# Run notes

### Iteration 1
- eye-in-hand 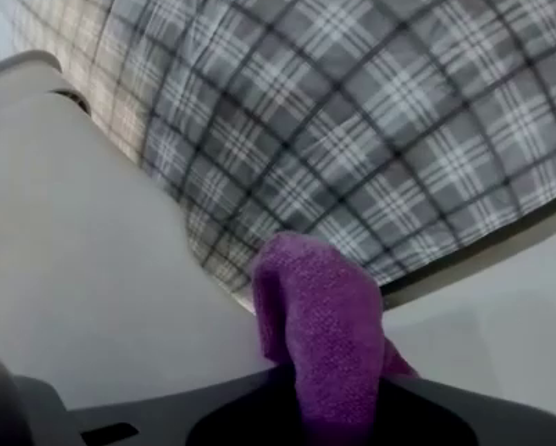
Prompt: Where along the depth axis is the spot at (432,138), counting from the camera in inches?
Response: 6.1 in or so.


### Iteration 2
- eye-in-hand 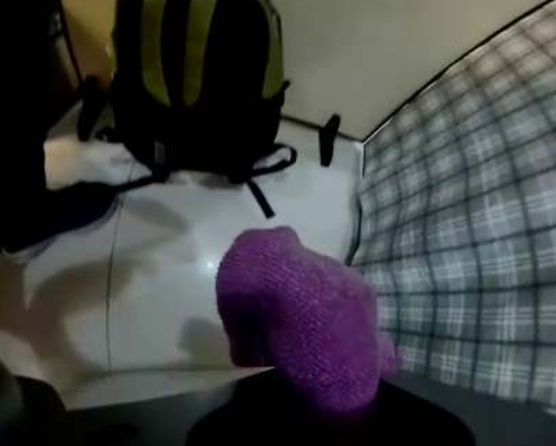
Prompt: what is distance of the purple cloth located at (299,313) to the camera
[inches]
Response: Somewhere near 2.7 in.

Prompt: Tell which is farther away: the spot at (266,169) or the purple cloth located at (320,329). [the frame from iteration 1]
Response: It's the spot at (266,169).

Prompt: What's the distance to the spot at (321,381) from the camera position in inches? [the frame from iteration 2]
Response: Roughly 2.4 in.

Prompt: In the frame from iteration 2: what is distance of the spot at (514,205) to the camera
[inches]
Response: Somewhere near 7.1 in.

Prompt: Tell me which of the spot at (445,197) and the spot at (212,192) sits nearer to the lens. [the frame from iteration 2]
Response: The spot at (445,197) is nearer.

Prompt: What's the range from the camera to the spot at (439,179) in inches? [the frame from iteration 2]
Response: About 13.3 in from the camera.

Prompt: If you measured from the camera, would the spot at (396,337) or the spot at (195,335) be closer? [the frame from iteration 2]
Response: The spot at (396,337), it seems.

